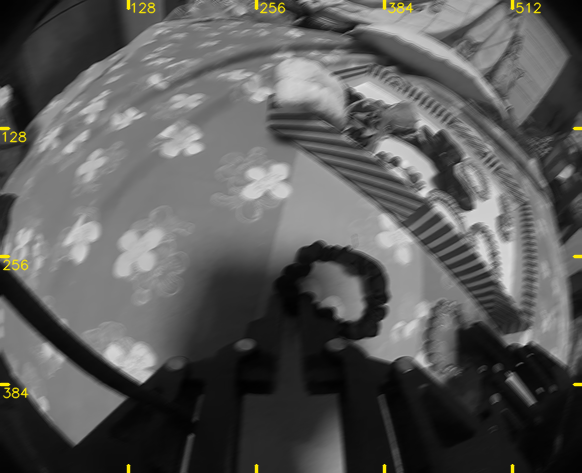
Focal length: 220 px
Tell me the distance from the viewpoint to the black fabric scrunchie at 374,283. 5.0 inches
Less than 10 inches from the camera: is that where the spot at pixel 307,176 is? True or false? true
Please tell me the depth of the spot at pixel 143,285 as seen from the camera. 4.7 inches
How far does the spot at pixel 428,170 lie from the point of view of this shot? 8.1 inches
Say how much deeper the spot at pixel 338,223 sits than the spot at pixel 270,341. 3.0 inches
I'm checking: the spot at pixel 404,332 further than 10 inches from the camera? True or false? false
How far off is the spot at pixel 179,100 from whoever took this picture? 7.6 inches
